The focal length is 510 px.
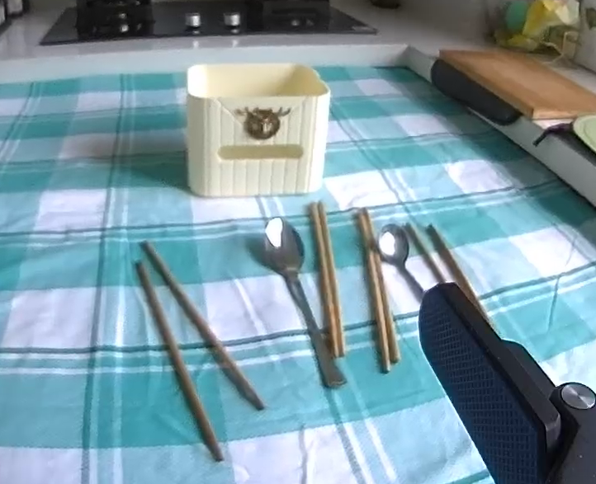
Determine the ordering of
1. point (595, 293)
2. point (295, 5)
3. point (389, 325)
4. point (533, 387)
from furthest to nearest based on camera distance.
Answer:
point (295, 5) > point (595, 293) > point (389, 325) > point (533, 387)

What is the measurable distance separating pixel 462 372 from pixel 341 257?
1.386ft

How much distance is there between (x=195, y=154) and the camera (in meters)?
0.57

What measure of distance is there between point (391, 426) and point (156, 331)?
20.5 cm

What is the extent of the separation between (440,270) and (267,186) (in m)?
0.23

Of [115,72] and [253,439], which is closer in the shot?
[253,439]

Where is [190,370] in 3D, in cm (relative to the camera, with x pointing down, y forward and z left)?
(10.3, 38.6, 8.0)

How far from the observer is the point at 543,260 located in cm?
53.4

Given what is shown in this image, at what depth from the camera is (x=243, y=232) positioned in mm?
544

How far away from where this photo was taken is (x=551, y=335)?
0.44 meters

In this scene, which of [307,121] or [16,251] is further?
[307,121]

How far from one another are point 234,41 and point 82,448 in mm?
857

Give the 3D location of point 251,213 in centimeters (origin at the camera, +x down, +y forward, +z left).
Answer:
(-3.2, 57.5, 5.3)

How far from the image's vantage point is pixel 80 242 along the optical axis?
49.9 cm

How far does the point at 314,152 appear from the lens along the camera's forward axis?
0.59 m

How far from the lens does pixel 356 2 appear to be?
144.1 cm

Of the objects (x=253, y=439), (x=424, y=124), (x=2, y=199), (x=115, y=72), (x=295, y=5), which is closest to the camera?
(x=253, y=439)

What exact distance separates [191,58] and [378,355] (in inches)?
28.41

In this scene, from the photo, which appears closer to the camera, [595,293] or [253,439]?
[253,439]

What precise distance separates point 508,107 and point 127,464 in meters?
0.72

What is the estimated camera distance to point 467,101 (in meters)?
0.85

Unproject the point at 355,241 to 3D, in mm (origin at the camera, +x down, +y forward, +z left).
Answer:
(0, 546, -61)

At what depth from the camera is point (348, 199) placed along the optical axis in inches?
24.21
